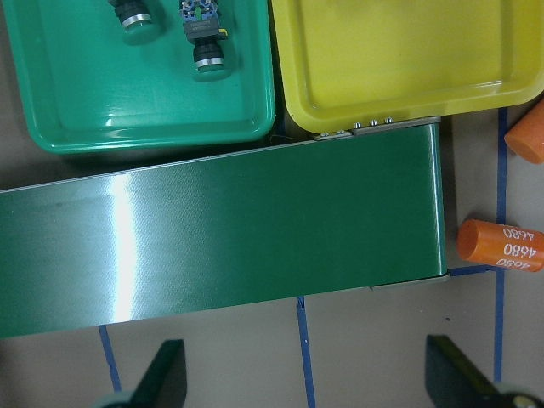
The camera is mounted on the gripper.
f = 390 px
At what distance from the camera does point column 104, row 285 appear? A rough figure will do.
0.39 meters
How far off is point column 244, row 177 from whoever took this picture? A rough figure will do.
0.37 meters
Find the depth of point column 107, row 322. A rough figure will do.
0.40 meters
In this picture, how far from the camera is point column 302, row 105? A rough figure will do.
0.39 meters
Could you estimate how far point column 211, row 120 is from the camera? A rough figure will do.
0.42 meters
